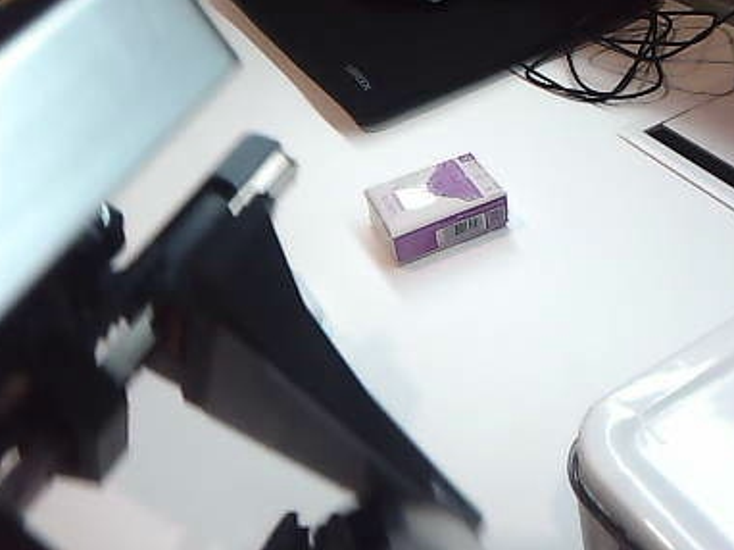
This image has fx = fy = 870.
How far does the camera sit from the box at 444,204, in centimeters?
It's roughly 52.0 centimeters from the lens.
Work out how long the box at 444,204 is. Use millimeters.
It comes to about 77 millimeters.
